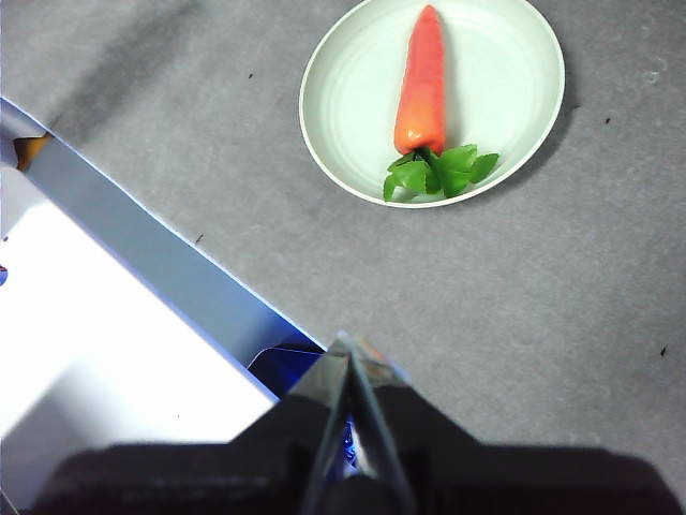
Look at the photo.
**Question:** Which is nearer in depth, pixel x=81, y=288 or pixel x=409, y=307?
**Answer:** Looks like pixel x=409, y=307.

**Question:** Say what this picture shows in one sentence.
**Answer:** A carrot with green leaves lies on a pale round plate on a grey surface, with a gripper at the bottom edge and part of a blue-white container at the left.

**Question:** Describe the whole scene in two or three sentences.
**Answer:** A grey surface with a few small dark specks fills most of the view, and a pale round plate holding an orange carrot sits near the top. A light blue and white open container or drawer-like object takes up the lower left. The dark, blurry jaws of a gripper are visible at the bottom.

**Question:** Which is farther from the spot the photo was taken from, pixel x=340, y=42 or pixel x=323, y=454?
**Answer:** Farther: pixel x=340, y=42

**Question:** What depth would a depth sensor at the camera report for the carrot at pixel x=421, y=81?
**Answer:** That's 365 millimeters.

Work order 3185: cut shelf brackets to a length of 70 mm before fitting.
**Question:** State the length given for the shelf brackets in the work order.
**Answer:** 70 mm

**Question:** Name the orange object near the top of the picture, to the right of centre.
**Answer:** It is a carrot with green leaves, which looks like a toy.

